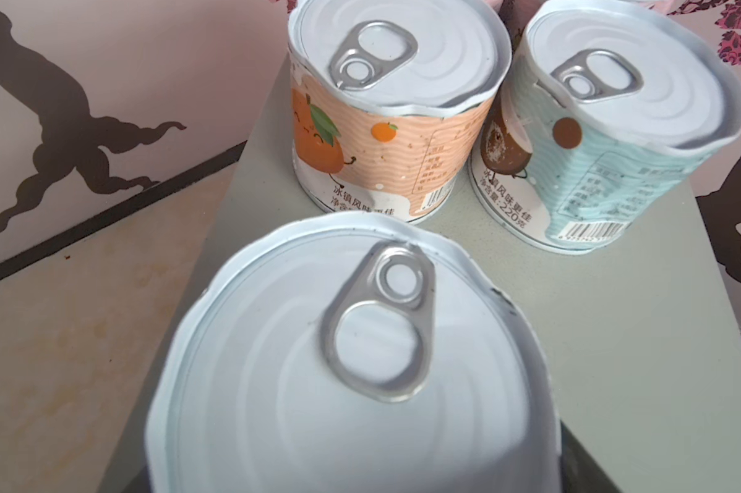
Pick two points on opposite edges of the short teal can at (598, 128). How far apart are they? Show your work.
Physical size ≈ 7.0 cm
Edge pixels: (522, 38), (657, 197)
Size in the image = √((657 - 522)² + (197 - 38)²) = 209 px
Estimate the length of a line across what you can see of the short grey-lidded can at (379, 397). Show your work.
Physical size ≈ 7.2 cm
Edge pixels: (154, 397), (552, 397)
Size in the image = 552 - 154 = 398 px
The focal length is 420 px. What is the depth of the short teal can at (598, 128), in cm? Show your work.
Depth = focal length · physical size / size in the image = 420 · 7.0 / 209 = 14.1 cm
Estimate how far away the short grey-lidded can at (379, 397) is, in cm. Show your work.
Depth = focal length · physical size / size in the image = 420 · 7.2 / 398 = 7.6 cm
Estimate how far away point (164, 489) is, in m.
0.06
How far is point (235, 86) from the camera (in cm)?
59.7
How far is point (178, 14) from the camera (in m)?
0.48
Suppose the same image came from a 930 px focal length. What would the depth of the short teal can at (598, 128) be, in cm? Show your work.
Depth = focal length · physical size / size in the image = 930 · 7.0 / 209 = 31.1 cm
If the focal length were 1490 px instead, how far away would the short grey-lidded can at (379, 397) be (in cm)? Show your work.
Depth = focal length · physical size / size in the image = 1490 · 7.2 / 398 = 27.0 cm
